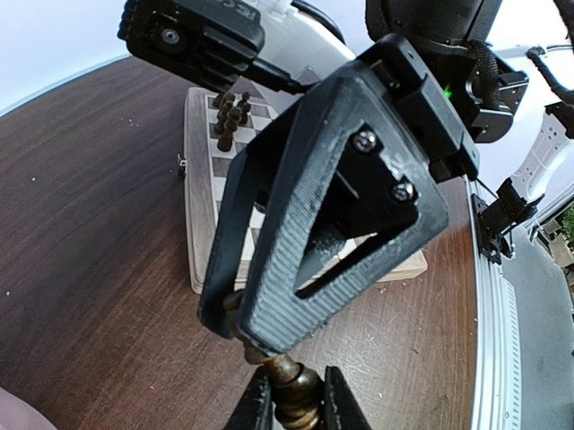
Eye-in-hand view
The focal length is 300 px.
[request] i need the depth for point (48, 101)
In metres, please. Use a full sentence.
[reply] Looking through the camera, point (48, 101) is about 0.283 m away.
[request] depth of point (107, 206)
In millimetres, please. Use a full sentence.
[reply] The distance between the lens and point (107, 206) is 251 mm.
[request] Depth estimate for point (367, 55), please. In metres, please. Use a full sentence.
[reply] The camera sees point (367, 55) at a depth of 0.094 m.
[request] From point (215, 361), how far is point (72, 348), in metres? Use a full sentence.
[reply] Point (215, 361) and point (72, 348) sit about 0.116 m from each other.
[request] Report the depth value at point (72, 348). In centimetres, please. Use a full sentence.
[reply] Relative to the camera, point (72, 348) sits at a depth of 17.1 cm.
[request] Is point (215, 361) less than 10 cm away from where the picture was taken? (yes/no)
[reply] No
